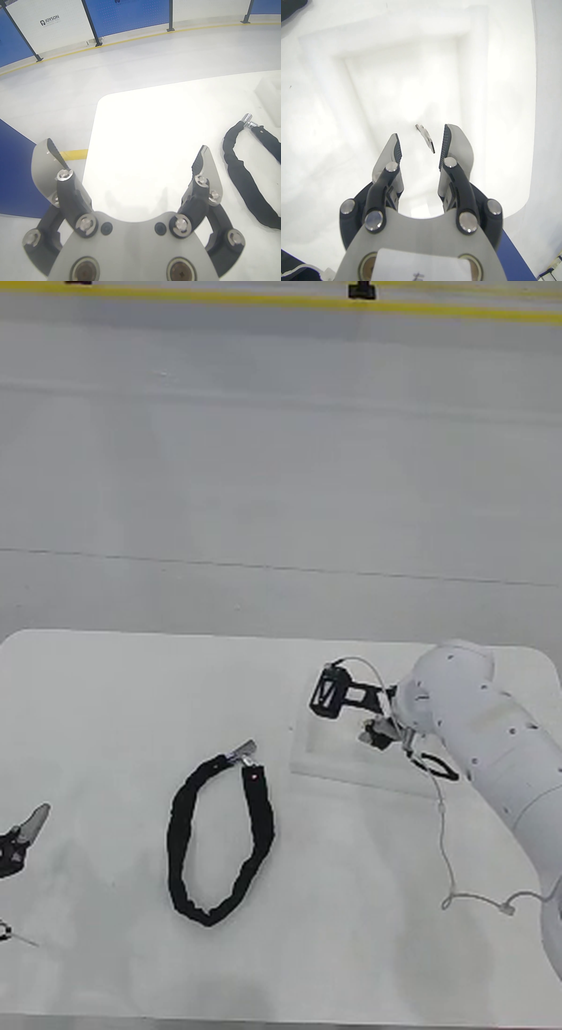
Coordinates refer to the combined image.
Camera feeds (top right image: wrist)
How far is it from point (x=389, y=185) over to the white foam tray at (x=317, y=45) in centimetres? -> 15.8
How far is it from point (x=380, y=209) over to point (x=495, y=104) in centimetres? -> 18.4
How far is it from point (x=383, y=200) over to point (x=290, y=88) in centimetres? -> 16.7
How far is it from point (x=482, y=20) over to point (x=298, y=71) in centimetres? -> 21.0
Let me know whether point (x=298, y=71) is farther from the camera than 20 cm. -> nope
